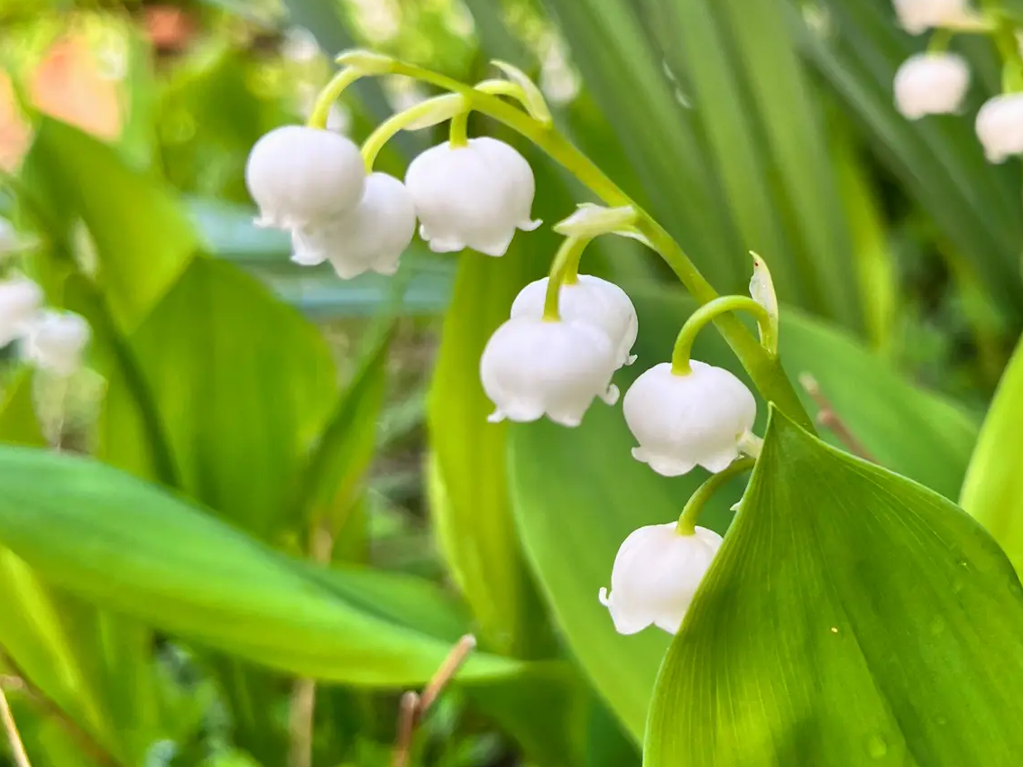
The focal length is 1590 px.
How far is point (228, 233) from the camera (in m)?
0.22
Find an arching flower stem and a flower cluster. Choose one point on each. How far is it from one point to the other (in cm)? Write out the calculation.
Arching flower stem: pixel (608, 196), depth ≈ 10.4 cm
Flower cluster: pixel (541, 315), depth ≈ 10.4 cm
Gap in the image plane ≈ 0.9 cm
Depth gap = 10.4 - 10.4 = 0.0 cm
Total distance = sqrt(gap in the image plane^2 + depth gap^2) = sqrt(0.9^2 + 0.0^2) = 0.9 cm
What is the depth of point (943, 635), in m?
0.10
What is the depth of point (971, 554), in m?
0.10
